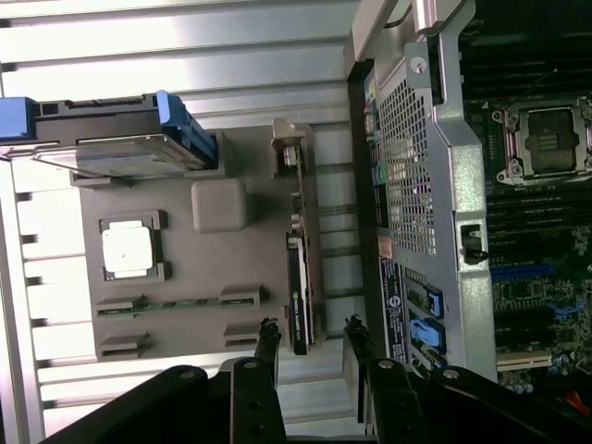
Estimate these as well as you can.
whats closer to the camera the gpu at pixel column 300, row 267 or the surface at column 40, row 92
the gpu at pixel column 300, row 267
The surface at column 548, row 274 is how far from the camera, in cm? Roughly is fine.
approximately 33 cm
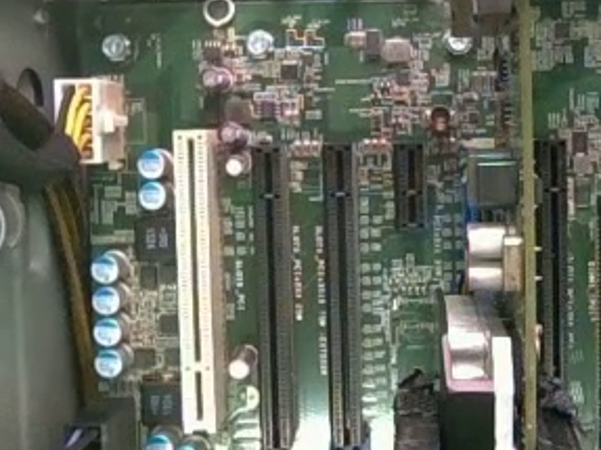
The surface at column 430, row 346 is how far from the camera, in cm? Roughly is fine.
approximately 25 cm
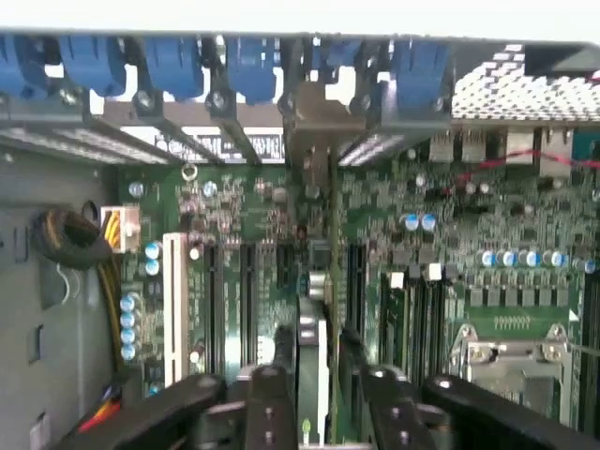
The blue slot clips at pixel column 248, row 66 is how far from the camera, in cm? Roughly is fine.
approximately 9 cm
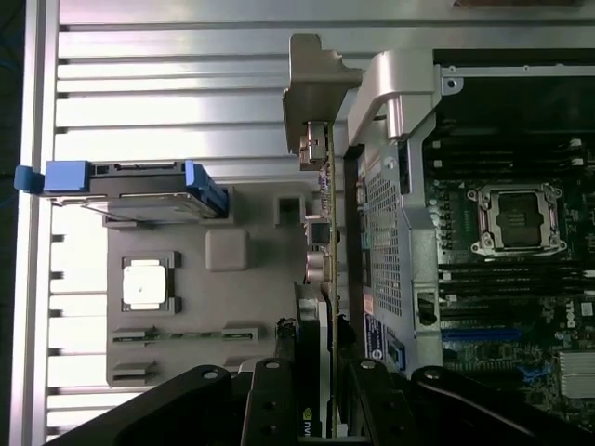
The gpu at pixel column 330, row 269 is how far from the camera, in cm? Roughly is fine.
approximately 15 cm
